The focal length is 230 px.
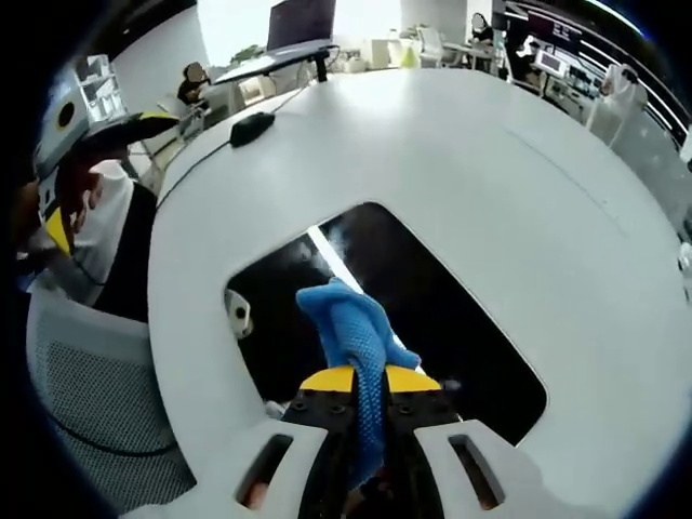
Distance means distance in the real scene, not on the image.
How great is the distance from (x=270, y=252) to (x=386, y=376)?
0.454 ft

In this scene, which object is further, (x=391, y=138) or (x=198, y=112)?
(x=198, y=112)

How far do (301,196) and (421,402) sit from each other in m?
0.21

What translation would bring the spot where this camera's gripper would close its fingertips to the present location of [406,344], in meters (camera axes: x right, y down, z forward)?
(0.018, -0.005, 0.009)

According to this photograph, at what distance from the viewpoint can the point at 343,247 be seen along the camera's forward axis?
17.8 cm

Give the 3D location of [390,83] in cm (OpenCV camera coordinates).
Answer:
(7.6, -44.8, 42.9)

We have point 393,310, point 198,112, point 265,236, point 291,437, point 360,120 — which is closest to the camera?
point 291,437

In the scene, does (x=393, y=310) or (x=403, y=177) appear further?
(x=403, y=177)

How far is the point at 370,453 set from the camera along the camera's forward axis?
0.239 feet

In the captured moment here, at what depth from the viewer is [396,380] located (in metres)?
0.09

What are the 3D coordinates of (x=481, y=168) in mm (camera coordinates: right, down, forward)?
(147, -117, 230)

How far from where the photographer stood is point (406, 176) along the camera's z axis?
22.4 centimetres

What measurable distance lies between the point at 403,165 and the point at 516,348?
0.690 ft

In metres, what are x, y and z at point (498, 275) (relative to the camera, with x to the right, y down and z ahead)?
(0.111, 0.008, 0.159)

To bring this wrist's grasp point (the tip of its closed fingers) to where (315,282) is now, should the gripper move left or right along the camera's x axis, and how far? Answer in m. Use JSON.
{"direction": "left", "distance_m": 0.044}

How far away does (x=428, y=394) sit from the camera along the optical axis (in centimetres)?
7.5

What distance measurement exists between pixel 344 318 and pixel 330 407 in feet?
0.18

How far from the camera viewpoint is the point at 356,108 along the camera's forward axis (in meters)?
0.34

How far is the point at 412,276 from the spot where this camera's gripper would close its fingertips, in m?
0.06

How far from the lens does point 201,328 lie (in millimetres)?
155

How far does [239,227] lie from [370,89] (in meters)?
0.44

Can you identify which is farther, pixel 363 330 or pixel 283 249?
pixel 283 249

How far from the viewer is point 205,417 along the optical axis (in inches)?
4.57

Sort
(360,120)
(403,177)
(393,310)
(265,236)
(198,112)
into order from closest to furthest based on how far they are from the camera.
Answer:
1. (393,310)
2. (265,236)
3. (403,177)
4. (360,120)
5. (198,112)

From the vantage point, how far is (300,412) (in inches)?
2.54

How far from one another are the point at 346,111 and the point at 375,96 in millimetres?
101

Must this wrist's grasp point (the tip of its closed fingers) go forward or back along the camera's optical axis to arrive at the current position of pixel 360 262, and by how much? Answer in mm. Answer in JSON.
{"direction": "forward", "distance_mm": 43}
